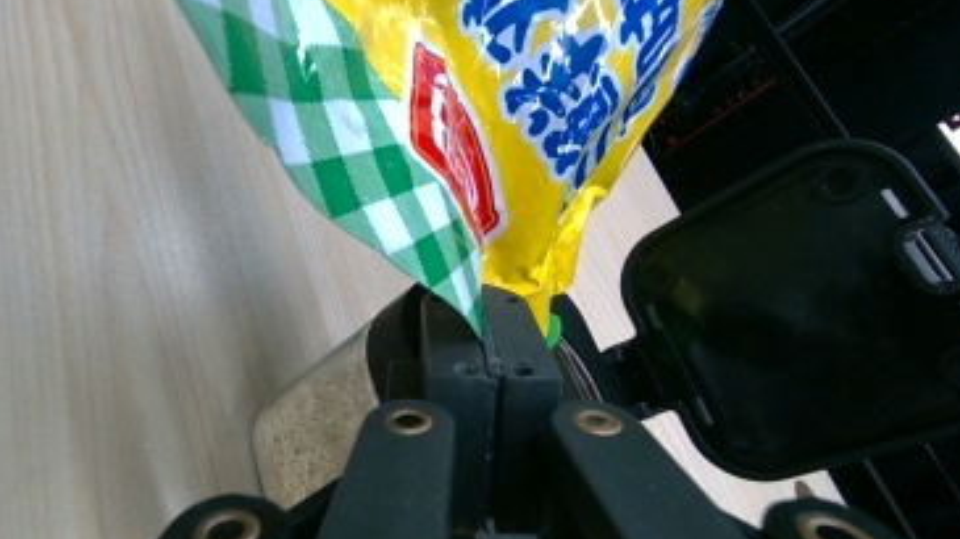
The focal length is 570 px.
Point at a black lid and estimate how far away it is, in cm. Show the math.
Pixel: (798, 287)
Edges: (763, 171), (839, 461)
Span in pixels = sqrt((839 - 763)^2 + (461 - 171)^2) = 300 px
Real span ≈ 7.5 cm
Distance = focal length * real span / span in pixels = 570 * 7.5 / 300 = 14.2 cm
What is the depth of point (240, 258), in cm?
20.4
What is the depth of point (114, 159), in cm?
19.1
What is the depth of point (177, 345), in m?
0.174
